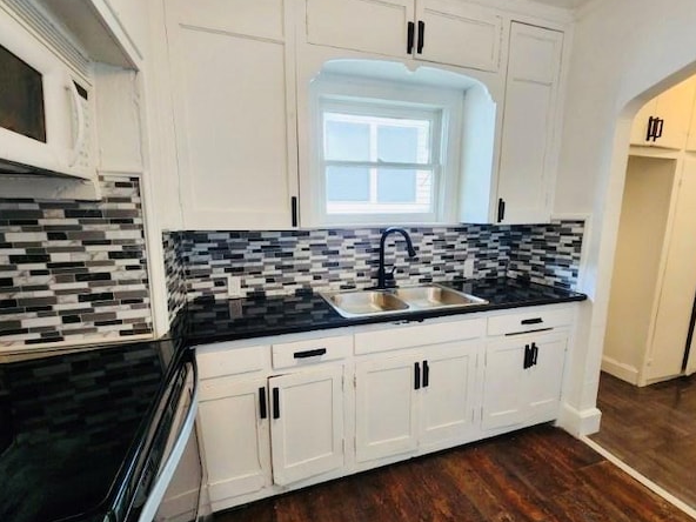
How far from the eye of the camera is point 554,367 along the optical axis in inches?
82.5

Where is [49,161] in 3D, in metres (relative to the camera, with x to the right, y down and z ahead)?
(-0.74, -0.25, 0.84)

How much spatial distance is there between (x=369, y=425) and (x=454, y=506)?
54 cm

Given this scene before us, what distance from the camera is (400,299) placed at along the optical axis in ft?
6.97

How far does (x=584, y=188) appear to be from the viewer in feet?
6.64

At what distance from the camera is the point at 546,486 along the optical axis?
5.60ft

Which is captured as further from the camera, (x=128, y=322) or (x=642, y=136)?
(x=642, y=136)

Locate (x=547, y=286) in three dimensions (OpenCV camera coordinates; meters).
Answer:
(1.37, 0.18, 2.28)

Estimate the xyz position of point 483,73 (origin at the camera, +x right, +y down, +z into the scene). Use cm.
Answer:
(76, -105, 191)

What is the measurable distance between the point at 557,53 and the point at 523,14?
337mm

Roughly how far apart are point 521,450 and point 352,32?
2.48 m

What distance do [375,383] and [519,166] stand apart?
158 centimetres

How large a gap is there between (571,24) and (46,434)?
3029mm

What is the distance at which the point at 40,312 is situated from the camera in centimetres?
117

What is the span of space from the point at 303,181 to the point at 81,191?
88cm

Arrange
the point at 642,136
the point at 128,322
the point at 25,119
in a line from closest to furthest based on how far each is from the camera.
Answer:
the point at 25,119
the point at 128,322
the point at 642,136

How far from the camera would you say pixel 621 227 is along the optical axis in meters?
2.79

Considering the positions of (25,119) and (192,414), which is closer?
(25,119)

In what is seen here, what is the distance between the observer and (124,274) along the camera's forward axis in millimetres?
1261

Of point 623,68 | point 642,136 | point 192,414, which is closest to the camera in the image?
point 192,414

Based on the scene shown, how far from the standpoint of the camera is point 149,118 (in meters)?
1.27

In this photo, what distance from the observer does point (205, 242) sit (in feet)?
6.08
